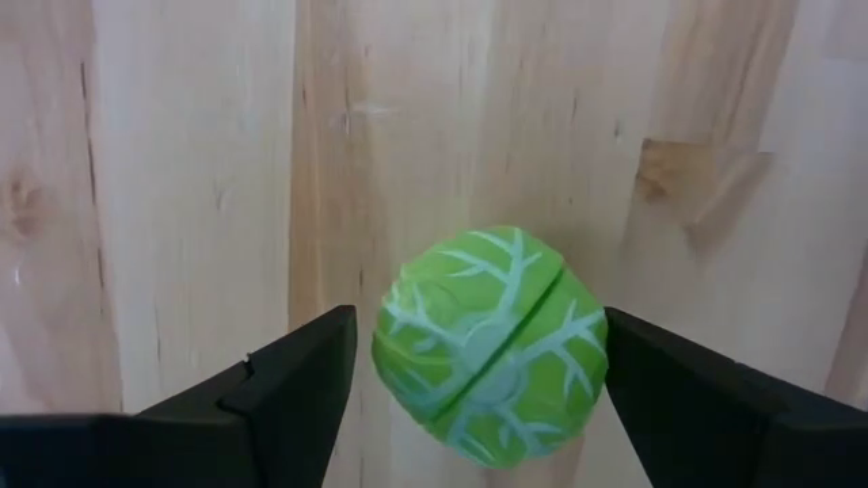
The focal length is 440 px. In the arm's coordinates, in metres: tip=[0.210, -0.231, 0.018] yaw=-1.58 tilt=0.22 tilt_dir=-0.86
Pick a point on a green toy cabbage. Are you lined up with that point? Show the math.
Green toy cabbage: at (491, 346)
Spot straight below the gripper: (478, 324)
Offset right in the image ≈ -0.003 m
Offset up in the image ≈ 0.005 m, after correcting for the viewing angle (in raw pixels, the point is below the landing spot)
Image right, in the arm's axes = (cos(yaw), sin(yaw)) = (cos(-1.58), sin(-1.58)) = (-0.009, -1.000)
Image up, in the arm's axes = (-sin(yaw), cos(yaw)) = (1.000, -0.009)
Move = offset right × image right + offset up × image up = -0.003 × (-0.009, -1.000) + 0.005 × (1.000, -0.009) = (0.005, 0.003) m
Goal = tip + move = (0.210, -0.231) + (0.005, 0.003) = (0.215, -0.228) m
Length of the move = √(0.005² + 0.003²) = 0.006 m
Lined up (within 0.02 m)? 0.006 < 0.02, so yes
